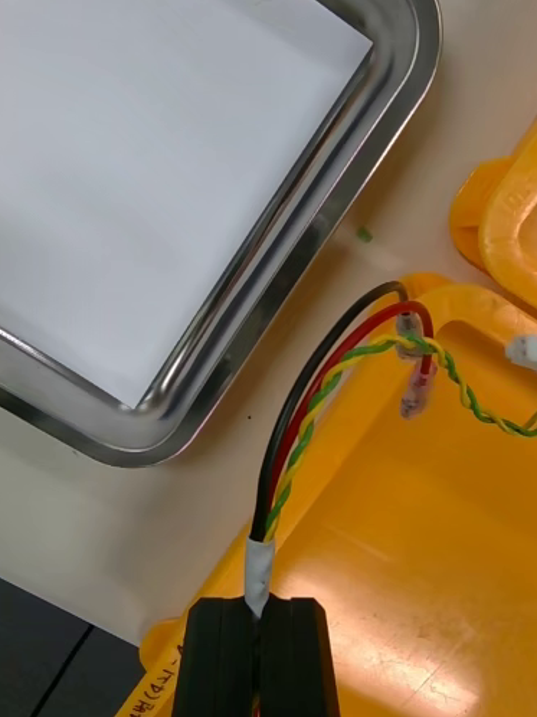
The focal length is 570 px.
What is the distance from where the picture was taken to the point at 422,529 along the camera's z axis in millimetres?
323

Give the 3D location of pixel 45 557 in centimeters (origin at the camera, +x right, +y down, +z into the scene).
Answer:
(-13.3, 11.9, 33.9)

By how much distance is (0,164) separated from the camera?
0.263 m

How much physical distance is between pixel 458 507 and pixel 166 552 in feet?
0.555

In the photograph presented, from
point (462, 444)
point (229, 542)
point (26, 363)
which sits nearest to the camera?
point (26, 363)

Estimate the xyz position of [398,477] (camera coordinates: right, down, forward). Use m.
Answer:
(0.070, 0.065, 0.313)

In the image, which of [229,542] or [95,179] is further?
[229,542]

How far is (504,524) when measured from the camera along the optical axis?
0.321 metres

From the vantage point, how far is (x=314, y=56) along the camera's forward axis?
247 mm

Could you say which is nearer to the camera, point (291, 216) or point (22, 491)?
point (291, 216)

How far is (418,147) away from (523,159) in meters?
0.072

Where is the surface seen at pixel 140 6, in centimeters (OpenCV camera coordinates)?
(-5.6, -15.4, 24.1)

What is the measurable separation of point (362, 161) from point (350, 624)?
0.264 metres

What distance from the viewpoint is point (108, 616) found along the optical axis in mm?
353

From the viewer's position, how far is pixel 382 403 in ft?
0.756

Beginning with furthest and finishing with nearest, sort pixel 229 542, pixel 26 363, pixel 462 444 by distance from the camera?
1. pixel 229 542
2. pixel 462 444
3. pixel 26 363

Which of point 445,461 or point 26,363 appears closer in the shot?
point 26,363

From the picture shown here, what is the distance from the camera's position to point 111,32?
0.802 feet

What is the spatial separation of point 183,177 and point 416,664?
315mm

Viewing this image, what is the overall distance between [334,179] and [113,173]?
4.12 inches

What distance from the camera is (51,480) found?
322 mm

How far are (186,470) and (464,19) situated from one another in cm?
26.0

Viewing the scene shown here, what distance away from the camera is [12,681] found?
1179 mm
